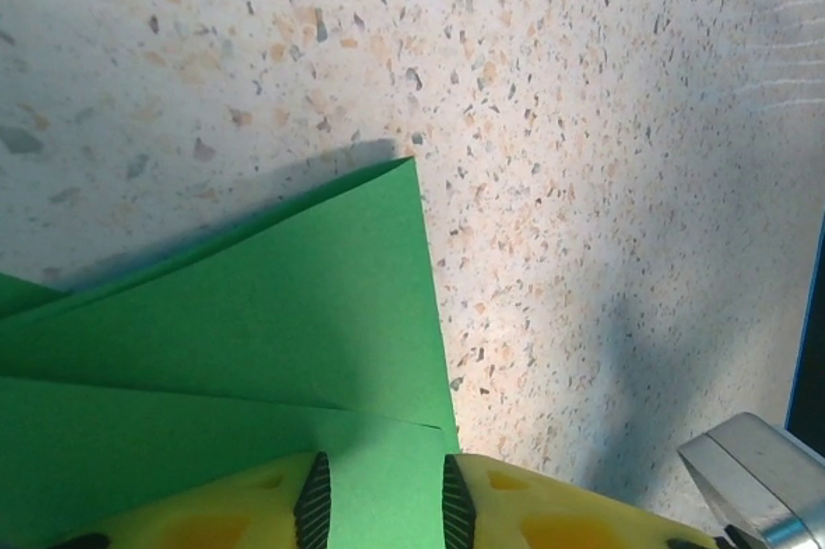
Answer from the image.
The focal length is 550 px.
Tell me whether the green paper at (313, 312) is left or right of the end effector.
Left
gripper pushed 2 centimetres where it points... still short of the green paper at (313, 312)?
No
vertical distance from gripper axis to the green paper at (313, 312) (tool frame)? No need to be exact. Don't use digits.
Up: three centimetres
